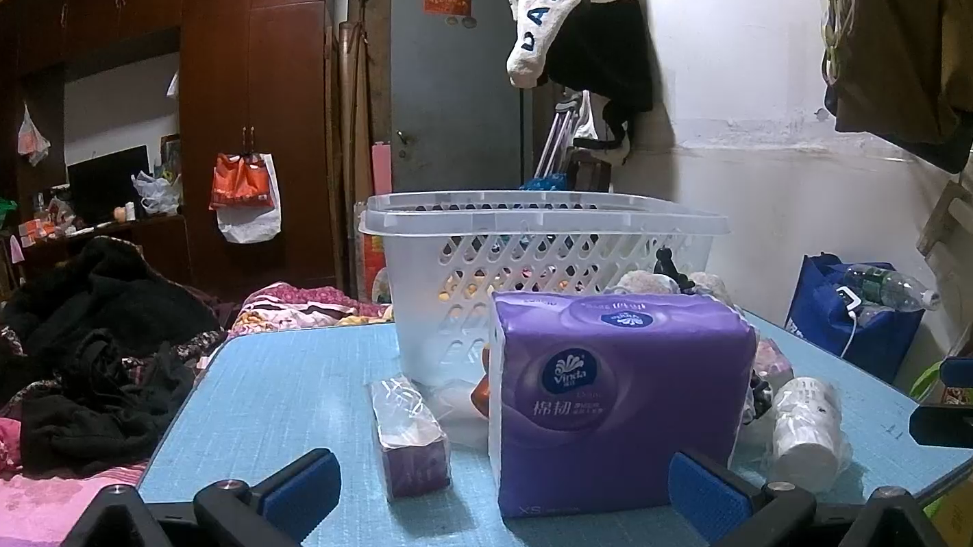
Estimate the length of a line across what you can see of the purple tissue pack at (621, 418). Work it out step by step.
True span ~ 10.4 cm
Endpoints: (620, 509), (623, 295)
Span in the image = sqrt((623 - 620)**2 + (509 - 295)**2) = 214 px
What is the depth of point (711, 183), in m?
1.209
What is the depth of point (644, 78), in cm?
136.3
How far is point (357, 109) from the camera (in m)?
2.481
